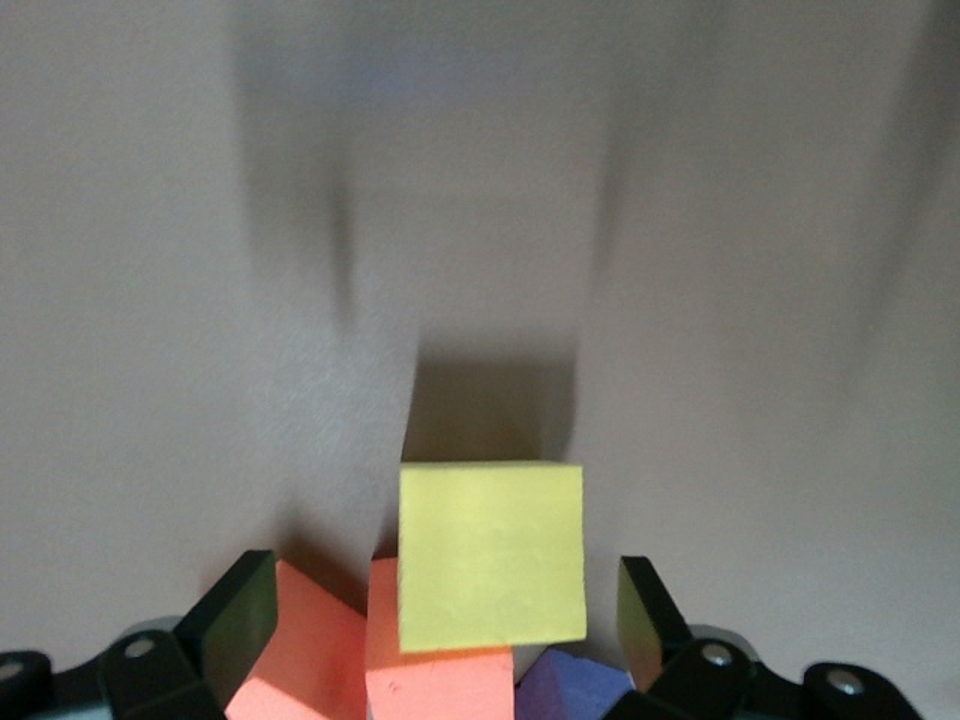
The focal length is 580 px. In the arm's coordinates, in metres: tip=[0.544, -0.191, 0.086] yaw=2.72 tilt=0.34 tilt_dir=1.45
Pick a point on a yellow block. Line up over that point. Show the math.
Yellow block: pixel (491, 531)
Going straight down, the gripper lands at: (443, 508)
Gap right in the picture ≈ 0.015 m
Gap up in the picture ≈ -0.010 m
Picture right, in the arm's axes = (cos(yaw), sin(yaw)) = (cos(2.72), sin(2.72)) = (-0.912, 0.409)
Picture up, in the arm's axes = (-sin(yaw), cos(yaw)) = (-0.409, -0.912)
Move = gap right × picture right + gap up × picture up = 0.015 × (-0.912, 0.409) + (-0.010) × (-0.409, -0.912) = (-0.010, 0.015) m
New position = tip + move = (0.544, -0.191) + (-0.010, 0.015) = (0.534, -0.176) m
Length of the move = √((-0.010)² + 0.015²) = 0.018 m
Lined up before moving (within 0.02 m)? 0.018 < 0.02, so yes
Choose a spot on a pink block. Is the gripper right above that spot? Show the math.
Pink block: pixel (458, 683)
Going straight down, the gripper lands at: (443, 508)
Gap right in the picture ≈ 0.002 m
Gap up in the picture ≈ -0.088 m
Picture right, in the arm's axes = (cos(yaw), sin(yaw)) = (cos(2.72), sin(2.72)) = (-0.912, 0.409)
Picture up, in the arm's axes = (-sin(yaw), cos(yaw)) = (-0.409, -0.912)
Move = gap right × picture right + gap up × picture up = 0.002 × (-0.912, 0.409) + (-0.088) × (-0.409, -0.912) = (0.034, 0.081) m
New position = tip + move = (0.544, -0.191) + (0.034, 0.081) = (0.578, -0.110) m
Length of the move = √(0.034² + 0.081²) = 0.088 m
Lined up (within 0.02 m)? 0.088 ≥ 0.02, so no
